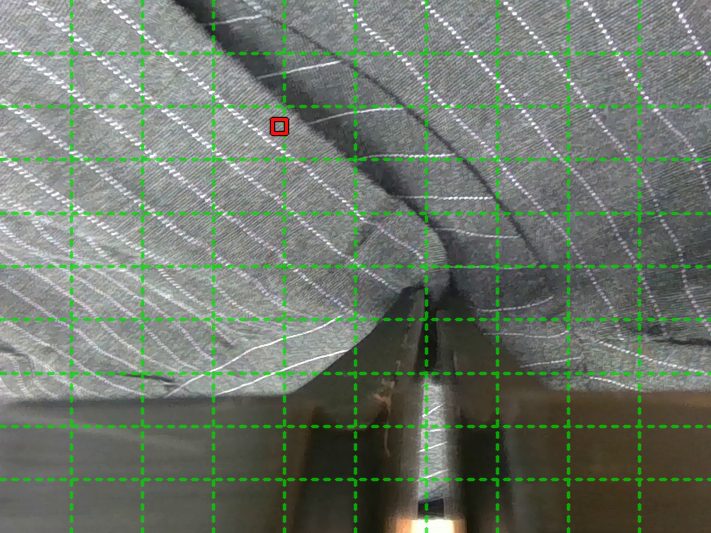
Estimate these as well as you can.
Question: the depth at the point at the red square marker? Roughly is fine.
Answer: about 12 centimeters

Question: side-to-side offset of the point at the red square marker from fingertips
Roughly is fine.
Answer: left by 3 centimeters

